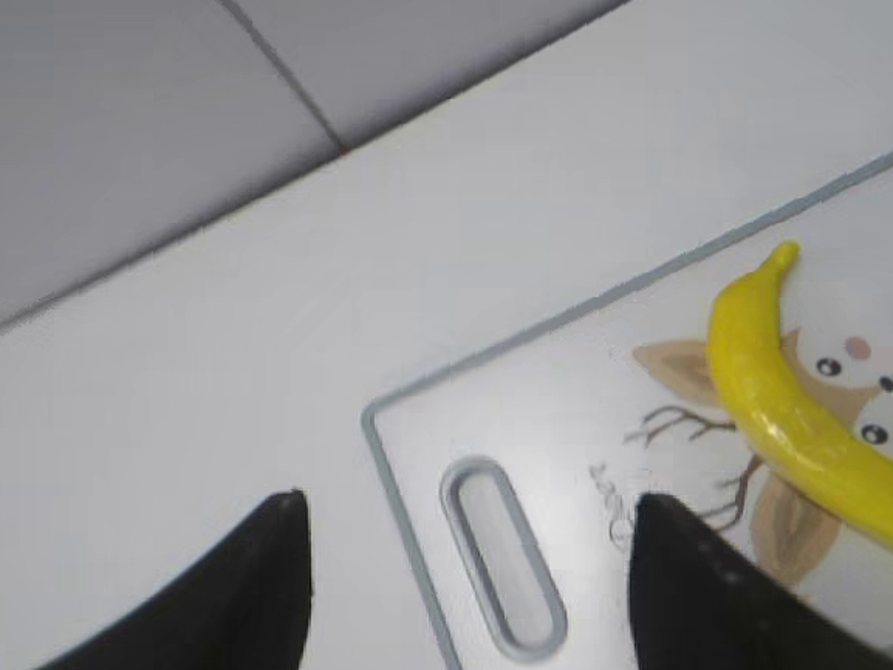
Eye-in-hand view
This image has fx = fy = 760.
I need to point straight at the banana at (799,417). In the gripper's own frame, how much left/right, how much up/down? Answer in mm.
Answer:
Right 154 millimeters and down 80 millimeters
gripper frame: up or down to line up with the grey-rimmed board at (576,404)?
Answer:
Down
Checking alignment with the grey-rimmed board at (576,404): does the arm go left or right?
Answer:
Right
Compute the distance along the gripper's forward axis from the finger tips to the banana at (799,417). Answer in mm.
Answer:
217 millimeters
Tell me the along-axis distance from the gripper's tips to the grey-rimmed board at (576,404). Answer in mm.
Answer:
275 millimeters
